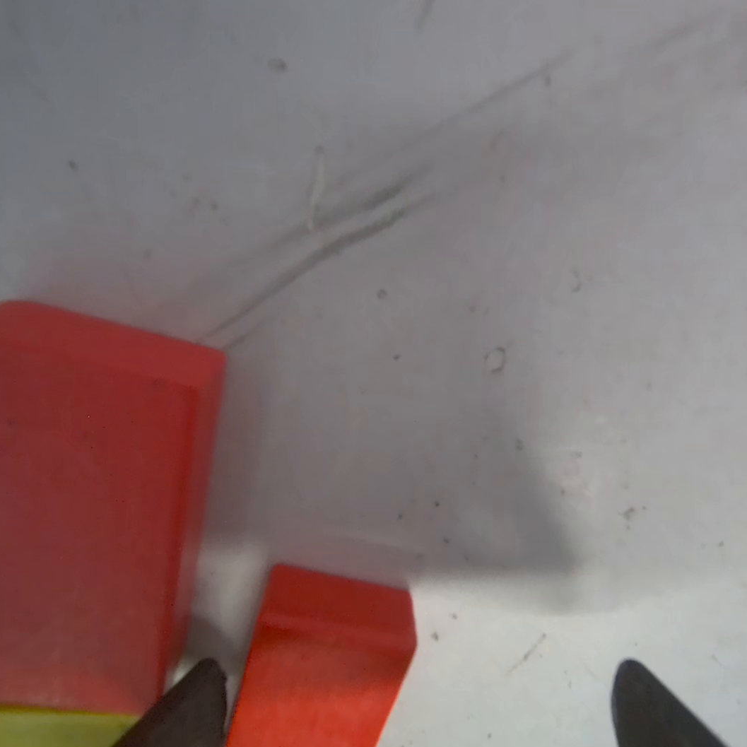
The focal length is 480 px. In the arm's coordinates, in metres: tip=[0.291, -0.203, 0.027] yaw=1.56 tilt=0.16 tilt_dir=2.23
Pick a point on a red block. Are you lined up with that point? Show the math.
Red block: at (334, 637)
Where the gripper would land: (420, 645)
Gap right in the picture ≈ -0.016 m
Gap up in the picture ≈ 0.018 m
Picture right, in the arm's axes = (cos(yaw), sin(yaw)) = (cos(1.56), sin(1.56)) = (0.011, 1.000)
Picture up, in the arm's axes = (-sin(yaw), cos(yaw)) = (-1.000, 0.011)
Move = gap right × picture right + gap up × picture up = -0.016 × (0.011, 1.000) + 0.018 × (-1.000, 0.011) = (-0.018, -0.016) m
Target = tip + move = (0.291, -0.203) + (-0.018, -0.016) = (0.273, -0.219) m
Length of the move = √((-0.018)² + (-0.016)²) = 0.024 m
Lined up (within 0.02 m)? 0.024 ≥ 0.02, so no
